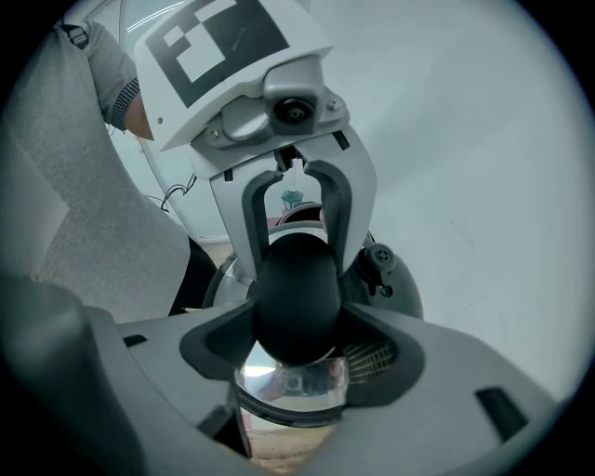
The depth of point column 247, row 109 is 5.8 cm.
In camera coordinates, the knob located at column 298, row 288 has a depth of 10.0 cm.
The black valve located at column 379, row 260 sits 11.1 cm from the camera.
